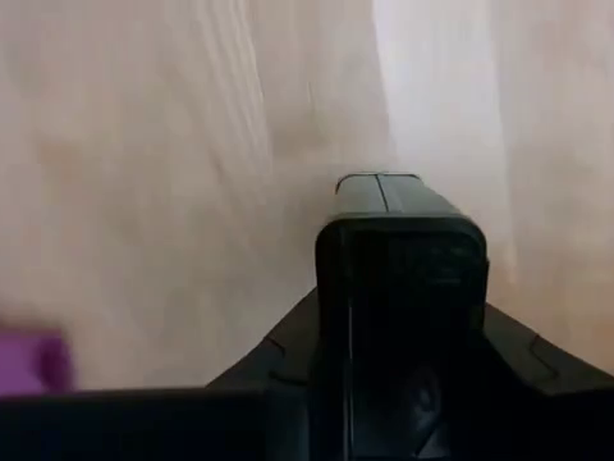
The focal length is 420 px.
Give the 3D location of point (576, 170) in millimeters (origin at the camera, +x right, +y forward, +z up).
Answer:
(110, 158, 24)

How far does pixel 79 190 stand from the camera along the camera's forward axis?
0.562 ft

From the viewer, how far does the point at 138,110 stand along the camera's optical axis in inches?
6.49

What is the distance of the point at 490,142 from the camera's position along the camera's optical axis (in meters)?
0.159

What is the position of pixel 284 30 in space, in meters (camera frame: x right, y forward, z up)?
(-0.008, 0.157, 0.075)

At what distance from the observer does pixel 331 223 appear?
0.249ft

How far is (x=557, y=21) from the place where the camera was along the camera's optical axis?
150 mm

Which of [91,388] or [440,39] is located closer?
[440,39]

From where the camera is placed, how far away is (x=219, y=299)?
0.577 feet

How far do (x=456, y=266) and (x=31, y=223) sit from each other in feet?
0.556

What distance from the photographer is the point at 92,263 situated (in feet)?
0.577

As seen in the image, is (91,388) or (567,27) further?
(91,388)

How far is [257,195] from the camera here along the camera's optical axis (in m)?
0.168

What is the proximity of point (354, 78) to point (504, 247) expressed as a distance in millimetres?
92

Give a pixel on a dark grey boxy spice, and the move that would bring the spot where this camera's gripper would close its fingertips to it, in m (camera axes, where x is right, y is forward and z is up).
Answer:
(401, 277), offset (-0.005, -0.034, 0.011)

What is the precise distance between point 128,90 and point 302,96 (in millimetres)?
66

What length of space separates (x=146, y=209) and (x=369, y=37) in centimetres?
10.9
